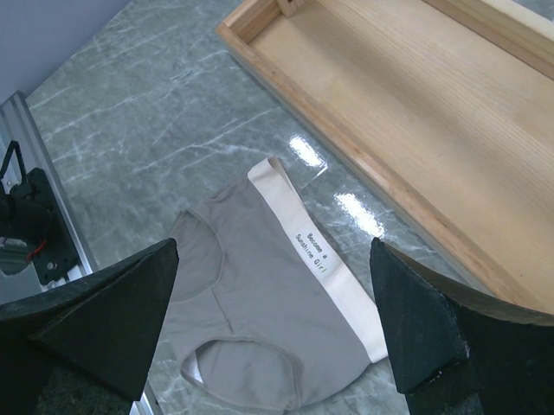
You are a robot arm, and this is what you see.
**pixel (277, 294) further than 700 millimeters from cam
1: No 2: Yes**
1

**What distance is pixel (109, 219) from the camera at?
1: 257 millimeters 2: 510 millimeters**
2

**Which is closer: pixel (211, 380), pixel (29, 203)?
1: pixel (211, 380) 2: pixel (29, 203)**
1

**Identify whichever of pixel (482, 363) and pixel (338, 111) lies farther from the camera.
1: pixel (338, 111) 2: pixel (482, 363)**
1

